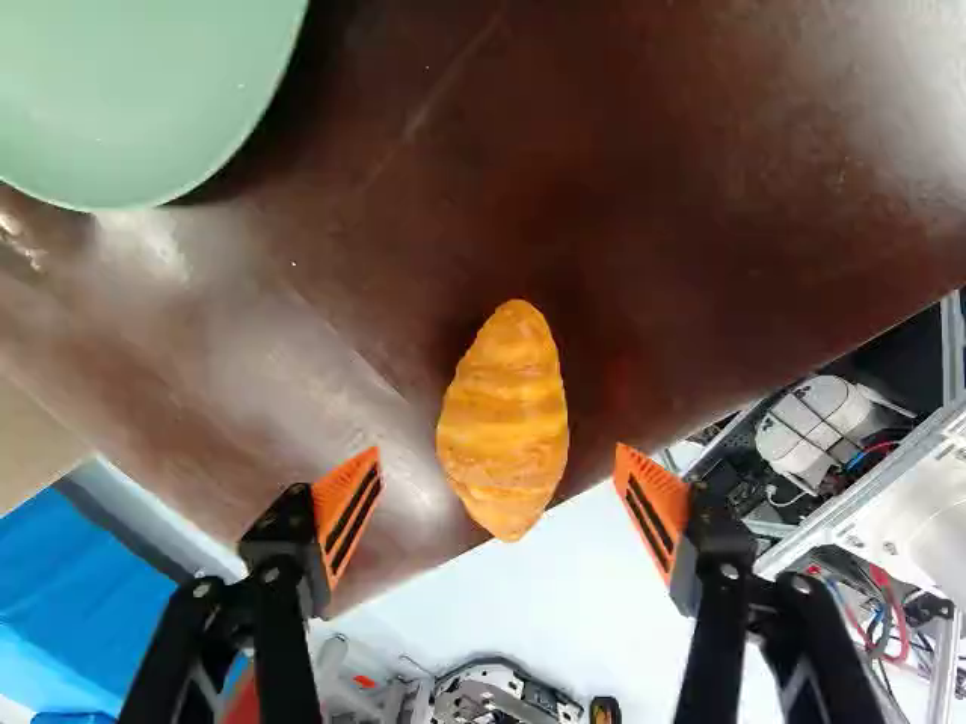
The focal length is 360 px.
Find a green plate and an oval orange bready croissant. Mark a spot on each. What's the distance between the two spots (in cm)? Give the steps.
Green plate: at (132, 97), depth ≈ 15.7 cm
Oval orange bready croissant: at (501, 430), depth ≈ 16.4 cm
Offset across the image ≈ 22.6 cm
Depth offset = 16.4 − 15.7 = 0.7 cm
Distance = √(offset across the image² + depth offset²) = √(22.6² + 0.7²) = 22.6 cm
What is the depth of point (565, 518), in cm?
120.8
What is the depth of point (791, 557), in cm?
48.2
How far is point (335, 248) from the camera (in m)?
0.181
